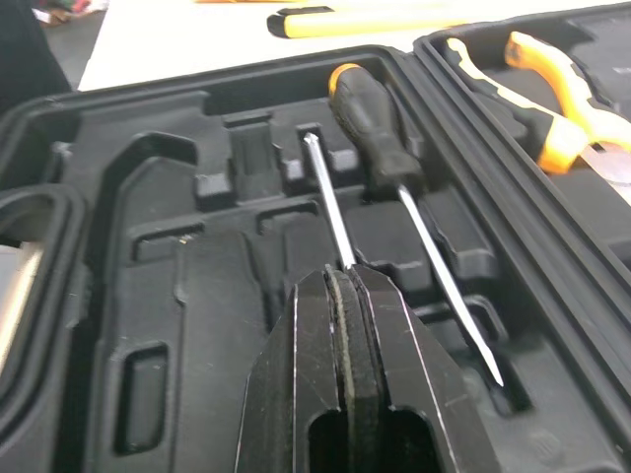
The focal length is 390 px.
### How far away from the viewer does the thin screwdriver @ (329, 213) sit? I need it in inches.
The thin screwdriver @ (329, 213) appears at a camera distance of 5.4 inches.

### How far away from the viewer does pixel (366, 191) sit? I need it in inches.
Pixel (366, 191) appears at a camera distance of 6.1 inches.

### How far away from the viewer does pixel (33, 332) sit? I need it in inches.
Pixel (33, 332) appears at a camera distance of 4.3 inches.

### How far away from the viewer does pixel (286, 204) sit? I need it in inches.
Pixel (286, 204) appears at a camera distance of 6.0 inches.

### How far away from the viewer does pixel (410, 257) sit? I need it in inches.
Pixel (410, 257) appears at a camera distance of 4.8 inches.

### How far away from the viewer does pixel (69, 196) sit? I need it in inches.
Pixel (69, 196) appears at a camera distance of 5.7 inches.

